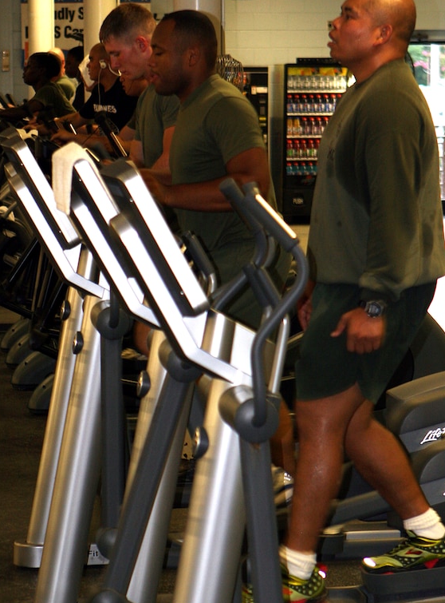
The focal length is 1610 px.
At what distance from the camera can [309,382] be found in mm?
3598

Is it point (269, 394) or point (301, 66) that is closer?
point (269, 394)

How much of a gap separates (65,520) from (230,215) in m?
1.18

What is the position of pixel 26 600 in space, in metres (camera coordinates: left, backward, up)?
(0.49, -4.06, -0.75)

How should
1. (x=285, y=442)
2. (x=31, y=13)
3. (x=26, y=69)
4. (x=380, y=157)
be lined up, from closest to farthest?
(x=380, y=157) < (x=285, y=442) < (x=26, y=69) < (x=31, y=13)

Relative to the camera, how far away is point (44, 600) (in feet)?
11.9

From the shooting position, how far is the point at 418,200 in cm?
354

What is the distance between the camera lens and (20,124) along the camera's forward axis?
371 inches

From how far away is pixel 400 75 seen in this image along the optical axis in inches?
142

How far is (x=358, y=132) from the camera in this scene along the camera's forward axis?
11.6 feet

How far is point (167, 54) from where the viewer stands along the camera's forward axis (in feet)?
15.2

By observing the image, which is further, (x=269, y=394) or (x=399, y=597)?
(x=399, y=597)

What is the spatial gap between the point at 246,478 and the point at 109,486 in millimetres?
1318

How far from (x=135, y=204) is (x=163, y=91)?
8.68 ft

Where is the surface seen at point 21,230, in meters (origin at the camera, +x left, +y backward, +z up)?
(1.04, -8.39, 0.37)

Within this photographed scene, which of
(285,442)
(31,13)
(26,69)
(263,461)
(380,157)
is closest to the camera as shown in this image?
(263,461)

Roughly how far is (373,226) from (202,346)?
124 cm

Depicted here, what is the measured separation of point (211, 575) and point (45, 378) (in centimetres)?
519

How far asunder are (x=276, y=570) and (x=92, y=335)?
1.64 m

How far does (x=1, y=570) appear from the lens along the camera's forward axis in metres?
4.41

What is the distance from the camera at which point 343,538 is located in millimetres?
4323

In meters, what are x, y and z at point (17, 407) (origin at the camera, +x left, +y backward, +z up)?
(0.94, -7.40, -0.49)

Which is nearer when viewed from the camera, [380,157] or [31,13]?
[380,157]
